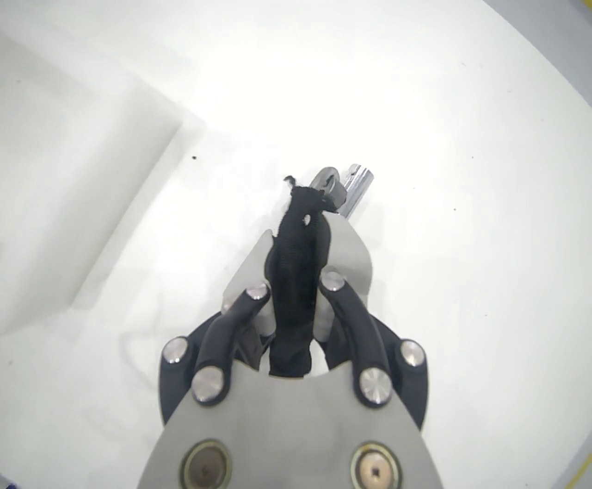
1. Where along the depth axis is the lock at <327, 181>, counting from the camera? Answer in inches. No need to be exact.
5 in
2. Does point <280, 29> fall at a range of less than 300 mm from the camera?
yes
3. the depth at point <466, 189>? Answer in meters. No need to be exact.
0.17 m
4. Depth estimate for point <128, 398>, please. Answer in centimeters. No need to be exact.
16 cm
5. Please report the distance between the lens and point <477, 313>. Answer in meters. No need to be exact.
0.17 m
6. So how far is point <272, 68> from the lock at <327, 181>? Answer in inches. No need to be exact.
4 in
